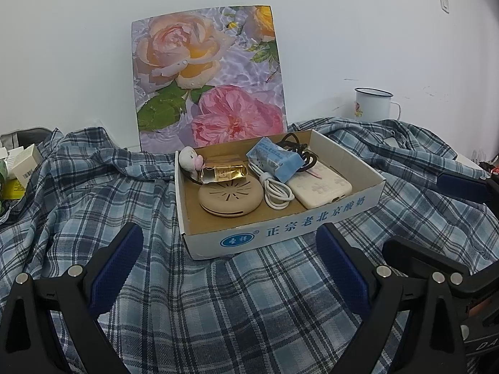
Would the round tan disc need a longer hook than the white enamel mug to pull it in to the camera?
A. no
B. yes
-> A. no
Reading this image like a line of English text, which would you reach first, the white enamel mug or the blue packet at pixel x=275, y=162?
A. the white enamel mug
B. the blue packet
-> B. the blue packet
If the robot exchanged the positions of the round tan disc and the cream power bank, would the round tan disc appear on the left or right of the cream power bank?
A. left
B. right
-> B. right
With x increasing toward the image's left edge, which of the blue packet at pixel x=275, y=162 or the white enamel mug has the smaller x?
A. the white enamel mug
B. the blue packet
-> A. the white enamel mug
